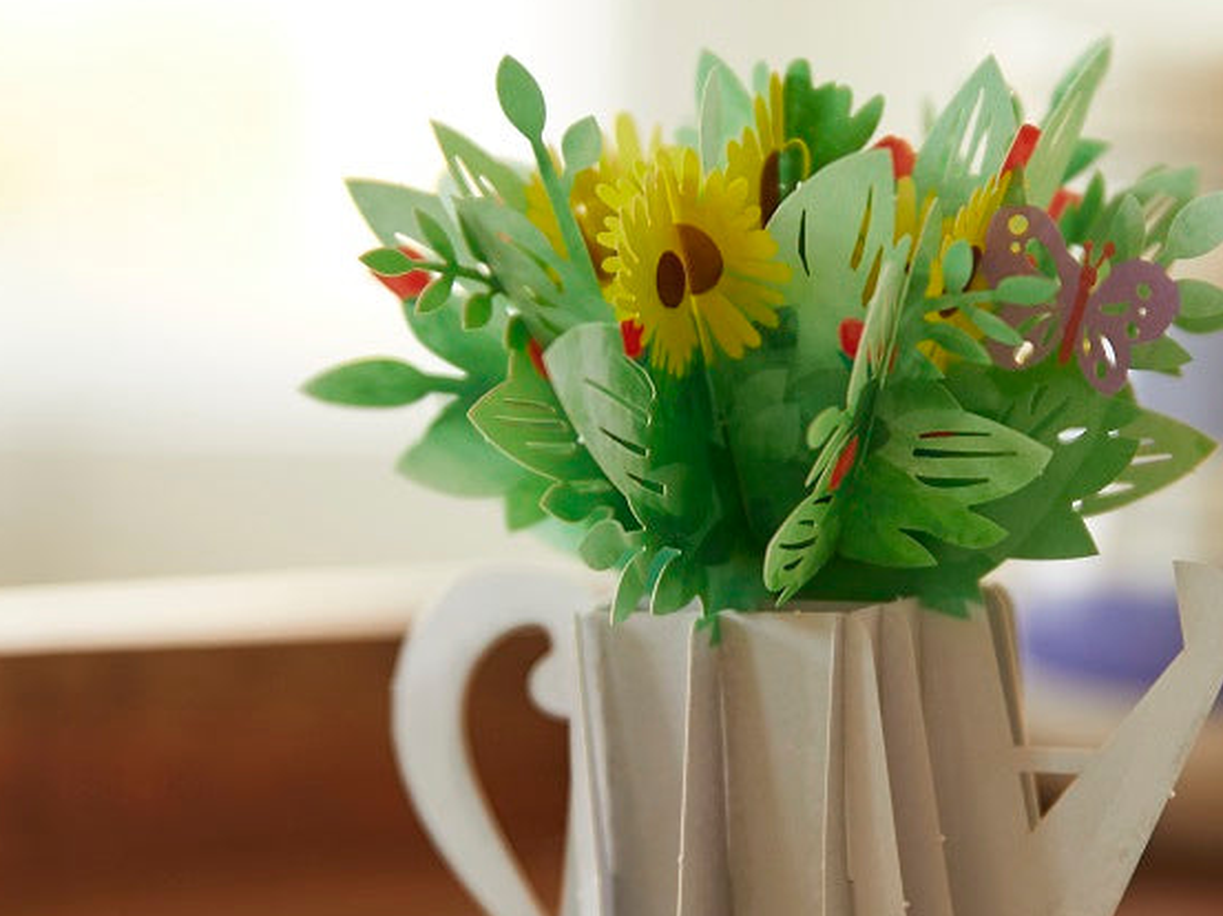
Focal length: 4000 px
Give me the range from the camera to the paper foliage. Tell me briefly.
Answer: Somewhere near 48.9 centimetres.
